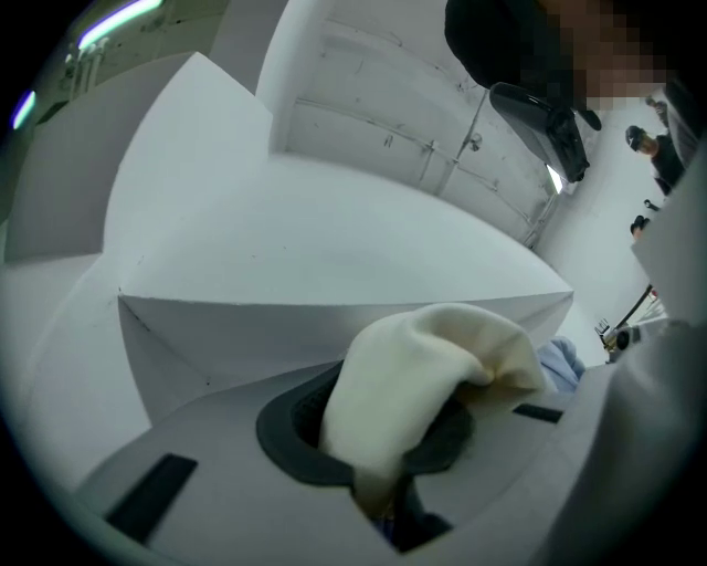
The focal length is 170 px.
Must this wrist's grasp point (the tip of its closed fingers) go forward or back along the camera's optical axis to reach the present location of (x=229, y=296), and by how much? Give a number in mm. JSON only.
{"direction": "back", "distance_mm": 21}

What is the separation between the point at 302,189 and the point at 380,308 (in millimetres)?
310

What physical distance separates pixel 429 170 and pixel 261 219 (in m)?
1.959

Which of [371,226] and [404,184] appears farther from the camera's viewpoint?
[404,184]

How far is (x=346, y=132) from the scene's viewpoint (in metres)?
1.154

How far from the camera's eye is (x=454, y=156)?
1488 millimetres

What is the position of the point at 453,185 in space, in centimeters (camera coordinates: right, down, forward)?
(116.5, -116.0, 168.7)

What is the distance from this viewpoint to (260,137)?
365 millimetres

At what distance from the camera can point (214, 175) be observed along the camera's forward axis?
16.4 centimetres

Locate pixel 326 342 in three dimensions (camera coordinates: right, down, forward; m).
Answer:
(-0.023, 0.046, 0.122)

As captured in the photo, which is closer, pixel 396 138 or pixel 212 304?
pixel 212 304

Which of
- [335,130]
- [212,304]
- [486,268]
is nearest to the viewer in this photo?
[212,304]

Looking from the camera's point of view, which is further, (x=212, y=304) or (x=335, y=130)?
(x=335, y=130)

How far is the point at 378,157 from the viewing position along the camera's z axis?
4.477ft

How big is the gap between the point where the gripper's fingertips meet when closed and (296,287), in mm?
70

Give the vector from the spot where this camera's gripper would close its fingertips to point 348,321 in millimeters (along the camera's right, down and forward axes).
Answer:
(-14, -25, 6)

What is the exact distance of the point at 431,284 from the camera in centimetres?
16.9

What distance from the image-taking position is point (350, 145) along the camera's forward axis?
1.243 m

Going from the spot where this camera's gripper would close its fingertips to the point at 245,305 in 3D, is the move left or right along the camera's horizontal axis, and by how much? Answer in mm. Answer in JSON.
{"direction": "left", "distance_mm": 73}

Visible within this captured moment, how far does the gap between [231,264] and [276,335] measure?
6.4 centimetres

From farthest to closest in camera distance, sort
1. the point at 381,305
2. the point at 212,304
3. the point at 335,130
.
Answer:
the point at 335,130
the point at 381,305
the point at 212,304

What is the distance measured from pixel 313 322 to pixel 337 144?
1.657 meters

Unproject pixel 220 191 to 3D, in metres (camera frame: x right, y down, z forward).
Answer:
(-0.197, -0.130, 0.185)

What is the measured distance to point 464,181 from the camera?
1.671 metres

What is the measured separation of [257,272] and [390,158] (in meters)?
1.785

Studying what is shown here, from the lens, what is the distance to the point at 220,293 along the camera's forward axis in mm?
89

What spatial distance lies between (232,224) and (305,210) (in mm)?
104
